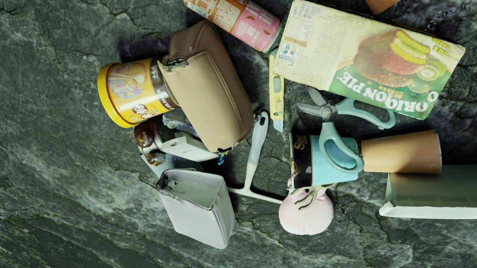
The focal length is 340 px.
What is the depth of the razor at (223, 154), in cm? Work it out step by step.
Opposite edges: (259, 113), (217, 162)
Actual size across the line of sight ≈ 12.7 cm
Apparent size = √((259 − 217)² + (162 − 113)²) = 65 px
Distance from the camera = focal length × actual size / apparent size = 340 × 12.7 / 65 = 66.4 cm
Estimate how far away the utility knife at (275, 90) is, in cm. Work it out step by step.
Opposite edges: (276, 48), (276, 130)
Actual size across the line of sight ≈ 14.8 cm
Apparent size = 130 − 48 = 82 px
Distance from the camera = focal length × actual size / apparent size = 340 × 14.8 / 82 = 61.4 cm
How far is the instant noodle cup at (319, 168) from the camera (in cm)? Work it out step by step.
Opposite edges: (290, 150), (358, 150)
Actual size across the line of sight ≈ 12.8 cm
Apparent size = 358 − 290 = 68 px
Distance from the camera = focal length × actual size / apparent size = 340 × 12.8 / 68 = 64.0 cm
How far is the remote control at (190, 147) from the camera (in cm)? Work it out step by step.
Opposite edges: (166, 141), (217, 157)
Actual size across the line of sight ≈ 10.7 cm
Apparent size = √((217 − 166)² + (157 − 141)²) = 53 px
Distance from the camera = focal length × actual size / apparent size = 340 × 10.7 / 53 = 68.6 cm
